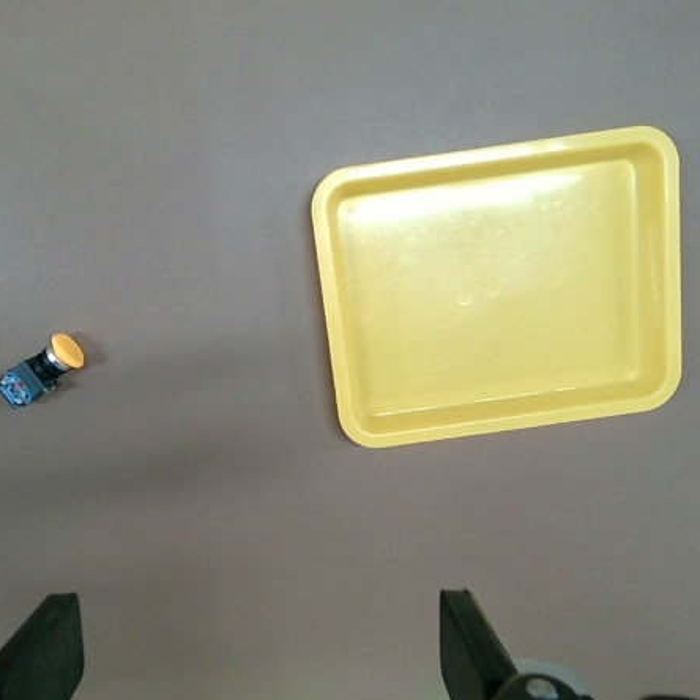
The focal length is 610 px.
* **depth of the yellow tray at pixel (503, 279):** 58.9 cm
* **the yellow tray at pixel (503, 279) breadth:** 33.3 cm
